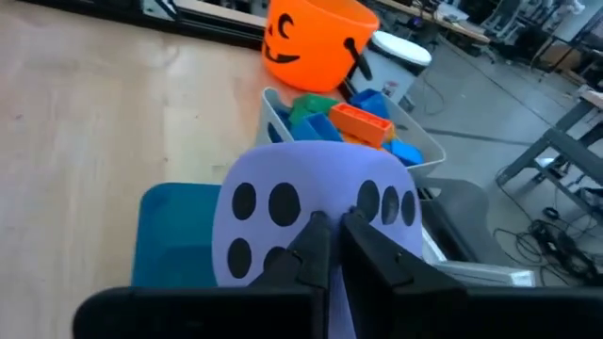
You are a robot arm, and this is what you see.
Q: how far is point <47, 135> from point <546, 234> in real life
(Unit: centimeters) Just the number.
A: 246.6
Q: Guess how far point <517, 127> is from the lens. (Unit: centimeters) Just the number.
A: 339.6
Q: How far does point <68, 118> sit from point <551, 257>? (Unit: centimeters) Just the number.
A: 242.7
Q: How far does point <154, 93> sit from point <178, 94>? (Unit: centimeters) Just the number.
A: 2.8
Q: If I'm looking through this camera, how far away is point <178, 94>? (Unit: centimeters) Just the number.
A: 38.2
